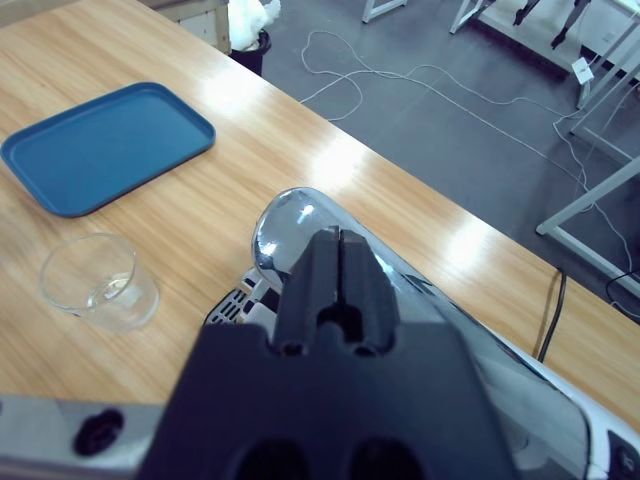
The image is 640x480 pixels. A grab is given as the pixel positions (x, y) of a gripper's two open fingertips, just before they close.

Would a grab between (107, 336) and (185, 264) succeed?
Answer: No

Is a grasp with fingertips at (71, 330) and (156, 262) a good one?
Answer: Yes

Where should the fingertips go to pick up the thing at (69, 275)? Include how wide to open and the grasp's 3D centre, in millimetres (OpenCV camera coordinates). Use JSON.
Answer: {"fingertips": [[70, 322], [149, 261]], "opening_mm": 90, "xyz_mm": [-224, 37, 306]}

